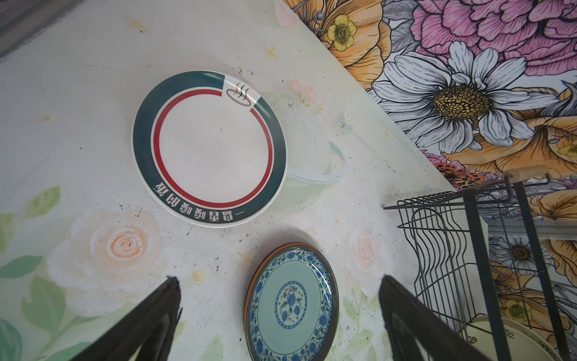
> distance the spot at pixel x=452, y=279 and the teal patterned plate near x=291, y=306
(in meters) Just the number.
0.509
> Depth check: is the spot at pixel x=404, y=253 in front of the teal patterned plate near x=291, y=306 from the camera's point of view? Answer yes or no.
No
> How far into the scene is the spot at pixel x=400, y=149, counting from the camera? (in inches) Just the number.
20.4
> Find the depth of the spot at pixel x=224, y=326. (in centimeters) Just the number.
24.8
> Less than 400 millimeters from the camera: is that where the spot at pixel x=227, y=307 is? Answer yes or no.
Yes
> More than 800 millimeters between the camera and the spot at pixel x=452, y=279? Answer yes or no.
No
